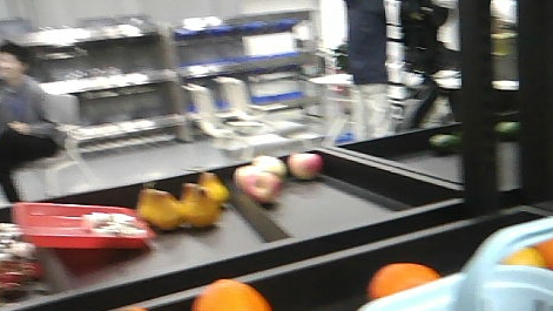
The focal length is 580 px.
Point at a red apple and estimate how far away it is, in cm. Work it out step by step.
Position in the image: (305, 166)
Opposite edges: (288, 166), (322, 166)
Span in the image = 322 − 288 = 34 px
Actual span ≈ 9.2 cm
Distance from the camera = focal length × actual span ÷ span in the image = 580 × 9.2 ÷ 34 = 156.9 cm
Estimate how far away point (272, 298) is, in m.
0.822
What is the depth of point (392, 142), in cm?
172.4
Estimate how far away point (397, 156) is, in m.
1.723
